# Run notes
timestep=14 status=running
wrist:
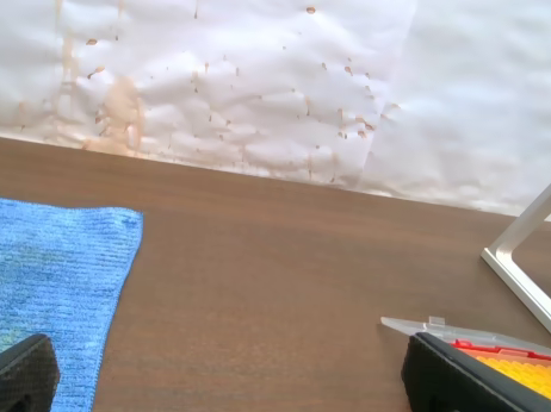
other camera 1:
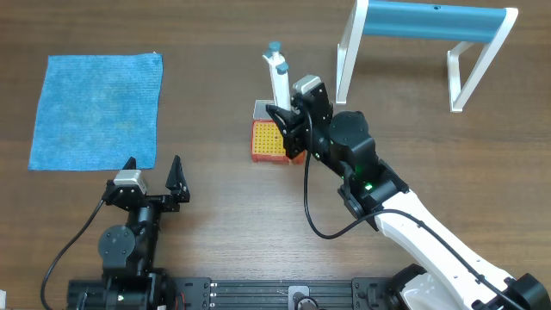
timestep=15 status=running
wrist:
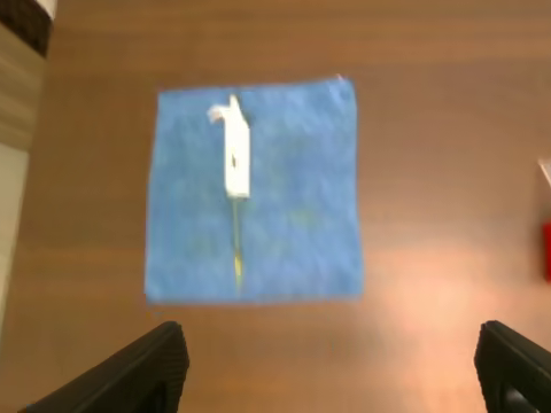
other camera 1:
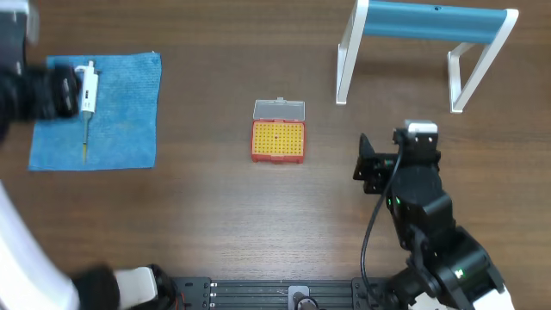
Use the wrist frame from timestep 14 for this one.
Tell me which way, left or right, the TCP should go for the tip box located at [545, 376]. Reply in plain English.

Hmm, right.

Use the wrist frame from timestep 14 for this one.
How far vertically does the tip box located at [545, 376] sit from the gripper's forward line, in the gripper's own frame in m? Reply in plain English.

Target offset 0.15m down.

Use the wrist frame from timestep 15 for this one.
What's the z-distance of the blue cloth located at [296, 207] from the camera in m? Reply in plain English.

Around 0.51m.

